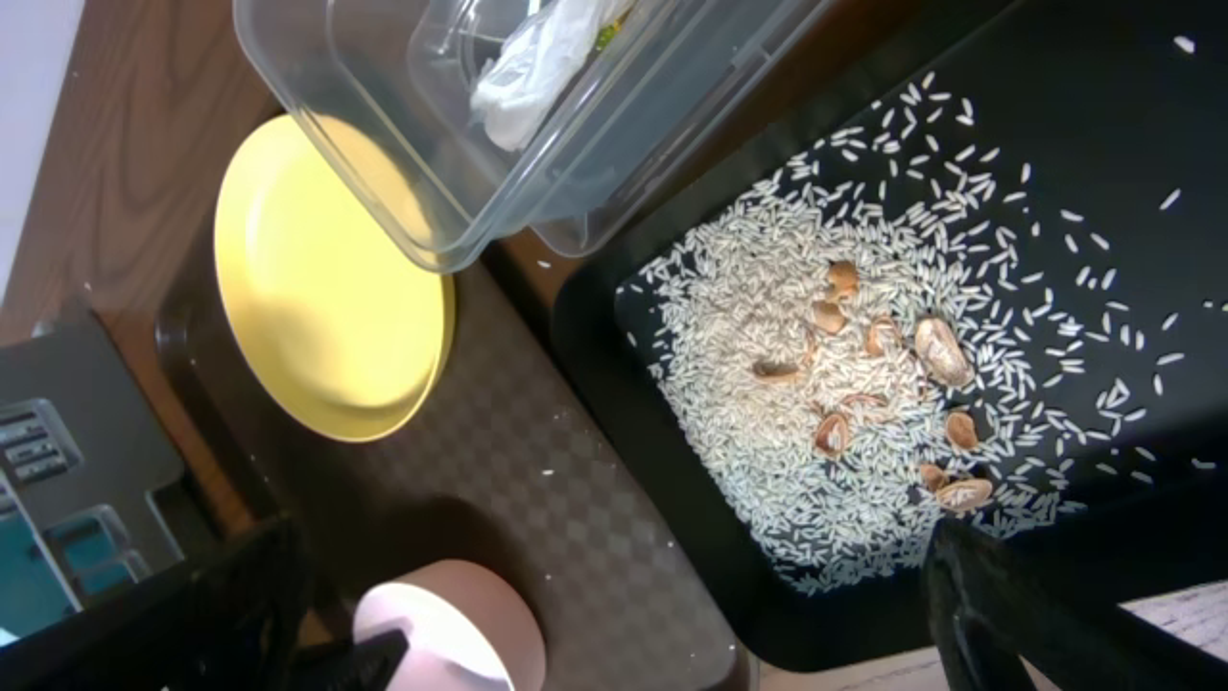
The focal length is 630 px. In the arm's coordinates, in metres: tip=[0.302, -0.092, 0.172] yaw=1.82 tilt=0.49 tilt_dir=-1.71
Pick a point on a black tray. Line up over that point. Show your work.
Black tray: at (1140, 548)
Going straight down, the gripper lands at: (806, 331)
Error right in the picture ≈ 0.116 m
Error up in the picture ≈ -0.059 m
Picture right, in the arm's axes = (cos(yaw), sin(yaw)) = (cos(1.82), sin(1.82)) = (-0.247, 0.969)
Picture up, in the arm's axes = (-sin(yaw), cos(yaw)) = (-0.969, -0.247)
Move = error right * picture right + error up * picture up = 0.116 * (-0.247, 0.969) + (-0.059) * (-0.969, -0.247) = (0.029, 0.127) m
Goal = tip + move = (0.302, -0.092) + (0.029, 0.127) = (0.331, 0.035) m
Distance to move = sqrt(0.029^2 + 0.127^2) = 0.130 m
Lined up before the move (within 0.02 m)? 0.130 >= 0.02, so no
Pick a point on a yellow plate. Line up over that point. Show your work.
Yellow plate: at (338, 313)
Going straight down, the gripper lands at: (806, 331)
Error right in the picture ≈ -0.270 m
Error up in the picture ≈ -0.019 m, ignoring height (the point only appears above the landing spot because of the viewpoint)
Picture right, in the arm's axes = (cos(yaw), sin(yaw)) = (cos(1.82), sin(1.82)) = (-0.247, 0.969)
Picture up, in the arm's axes = (-sin(yaw), cos(yaw)) = (-0.969, -0.247)
Move = error right * picture right + error up * picture up = -0.270 * (-0.247, 0.969) + (-0.019) * (-0.969, -0.247) = (0.085, -0.257) m
Goal = tip + move = (0.302, -0.092) + (0.085, -0.257) = (0.387, -0.349) m
Distance to move = sqrt(0.085^2 + (-0.257)^2) = 0.271 m
Lined up before the move (within 0.02 m)? 0.271 >= 0.02, so no
